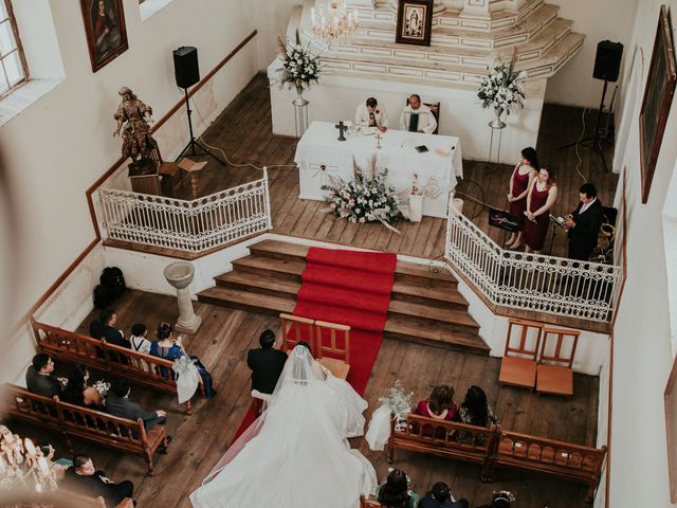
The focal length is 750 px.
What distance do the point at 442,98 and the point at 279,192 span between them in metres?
3.04

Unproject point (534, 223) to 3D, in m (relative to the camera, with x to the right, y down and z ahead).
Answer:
(2.50, -0.38, 9.52)

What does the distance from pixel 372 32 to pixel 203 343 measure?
233 inches

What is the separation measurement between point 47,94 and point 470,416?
244 inches

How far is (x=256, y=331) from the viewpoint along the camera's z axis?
10.1 meters

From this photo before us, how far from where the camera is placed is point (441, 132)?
12289mm

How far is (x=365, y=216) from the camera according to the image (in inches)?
430

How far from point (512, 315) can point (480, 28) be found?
17.1 feet

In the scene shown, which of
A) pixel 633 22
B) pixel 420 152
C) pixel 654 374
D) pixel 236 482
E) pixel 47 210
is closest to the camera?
pixel 654 374

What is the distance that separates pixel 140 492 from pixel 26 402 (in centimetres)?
176

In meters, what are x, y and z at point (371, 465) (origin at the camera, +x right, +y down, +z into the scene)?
(0.37, 2.32, 8.20)

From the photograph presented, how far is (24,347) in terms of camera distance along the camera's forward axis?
356 inches

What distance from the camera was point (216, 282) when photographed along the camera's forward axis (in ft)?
35.2

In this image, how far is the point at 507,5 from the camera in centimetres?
1212

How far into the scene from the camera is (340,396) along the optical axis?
850cm

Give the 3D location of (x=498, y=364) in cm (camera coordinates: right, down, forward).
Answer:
(205, 141, 952)

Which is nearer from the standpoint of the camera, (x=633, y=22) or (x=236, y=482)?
(x=236, y=482)

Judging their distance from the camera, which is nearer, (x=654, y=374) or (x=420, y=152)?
(x=654, y=374)

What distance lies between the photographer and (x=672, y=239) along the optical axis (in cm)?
595

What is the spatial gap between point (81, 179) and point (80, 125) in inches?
28.0

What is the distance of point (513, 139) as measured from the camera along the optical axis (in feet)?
39.4

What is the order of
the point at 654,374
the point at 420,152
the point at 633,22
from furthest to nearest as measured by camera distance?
the point at 633,22 → the point at 420,152 → the point at 654,374

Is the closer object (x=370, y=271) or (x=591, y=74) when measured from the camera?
(x=370, y=271)
